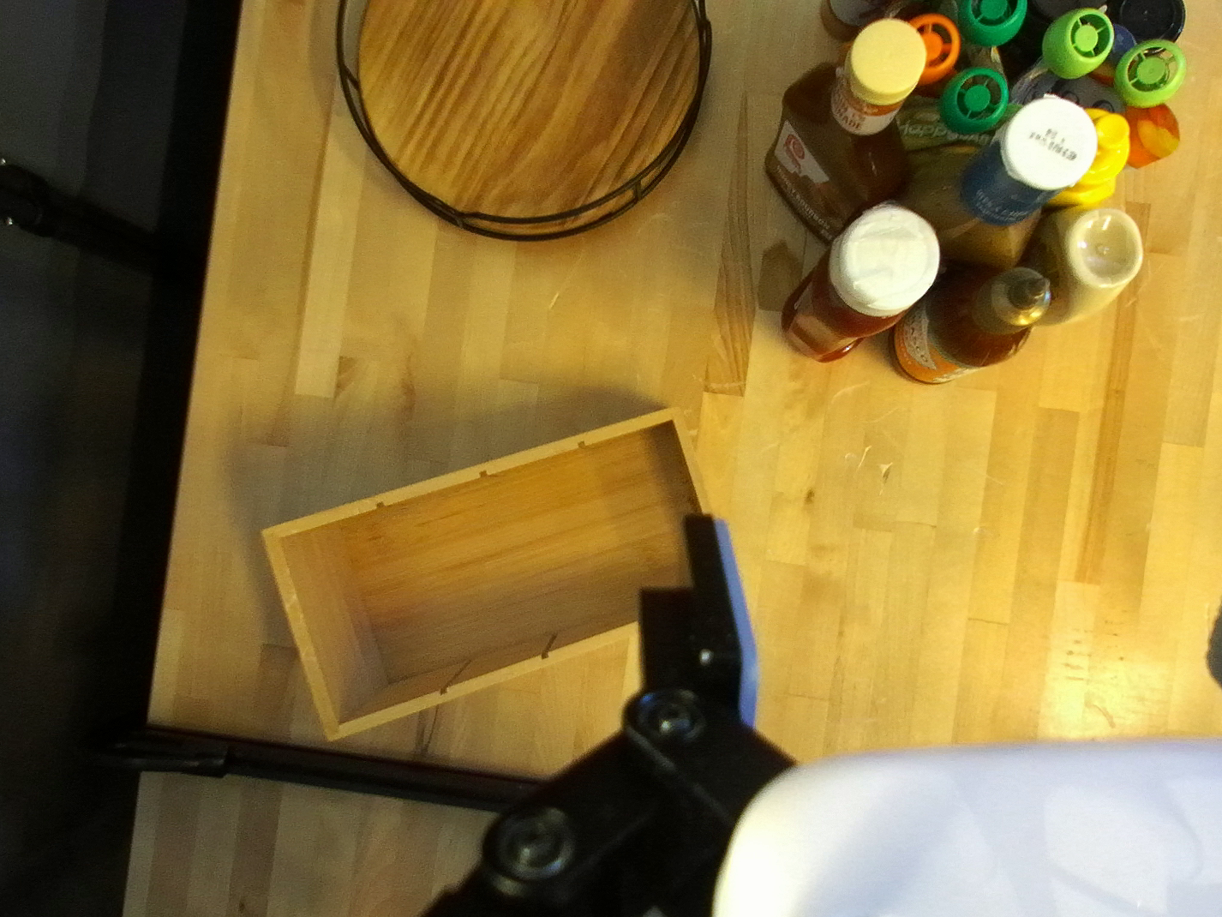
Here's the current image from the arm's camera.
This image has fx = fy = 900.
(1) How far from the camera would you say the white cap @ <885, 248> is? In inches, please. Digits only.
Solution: 18.3
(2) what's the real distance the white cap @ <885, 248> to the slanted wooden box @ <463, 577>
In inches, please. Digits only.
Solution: 13.4
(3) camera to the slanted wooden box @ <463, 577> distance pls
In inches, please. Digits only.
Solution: 24.2
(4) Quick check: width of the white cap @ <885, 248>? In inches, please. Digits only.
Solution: 2.3
